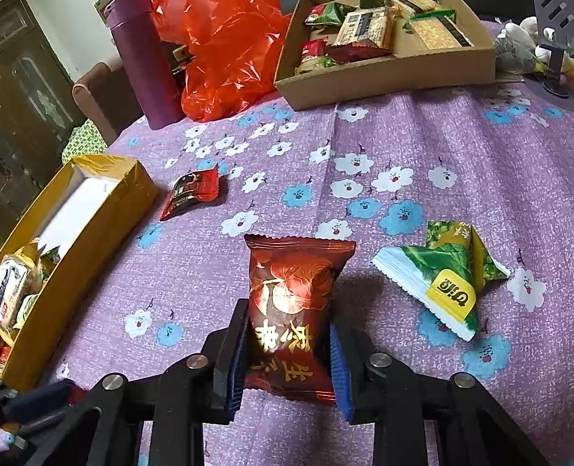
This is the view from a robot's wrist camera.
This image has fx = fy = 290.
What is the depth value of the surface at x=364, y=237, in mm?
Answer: 154mm
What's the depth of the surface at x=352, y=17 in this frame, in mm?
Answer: 261mm
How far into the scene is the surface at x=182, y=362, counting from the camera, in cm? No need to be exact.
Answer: 8cm
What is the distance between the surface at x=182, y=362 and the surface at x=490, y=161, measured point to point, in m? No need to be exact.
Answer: 0.20m
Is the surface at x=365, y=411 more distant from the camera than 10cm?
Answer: No
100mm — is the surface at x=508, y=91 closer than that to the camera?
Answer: No
